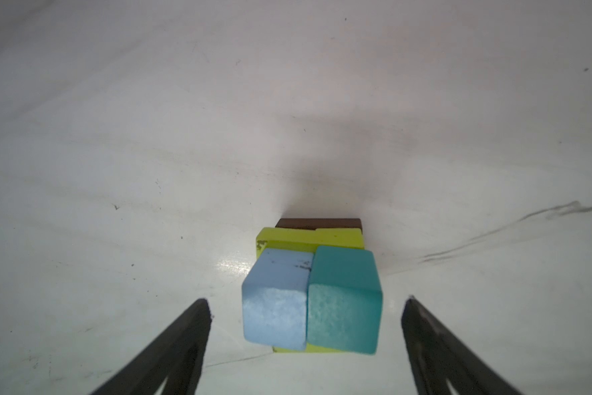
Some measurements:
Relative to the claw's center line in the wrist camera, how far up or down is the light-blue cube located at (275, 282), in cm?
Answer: Up by 0.7 cm
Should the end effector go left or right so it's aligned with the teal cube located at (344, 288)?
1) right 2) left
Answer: 1) right
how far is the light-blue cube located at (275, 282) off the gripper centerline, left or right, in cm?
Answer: Left by 1.2 cm
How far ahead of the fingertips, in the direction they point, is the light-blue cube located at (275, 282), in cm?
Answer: 0.8 cm
